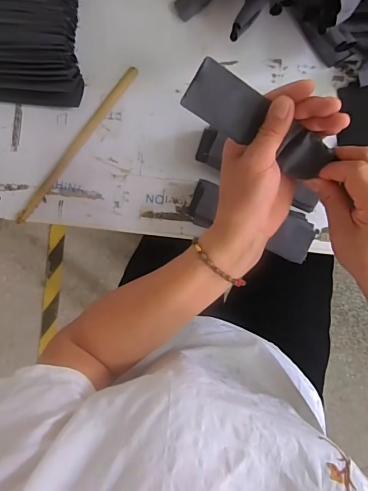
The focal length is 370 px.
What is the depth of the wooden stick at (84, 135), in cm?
52.0
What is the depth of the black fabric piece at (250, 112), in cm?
31.7
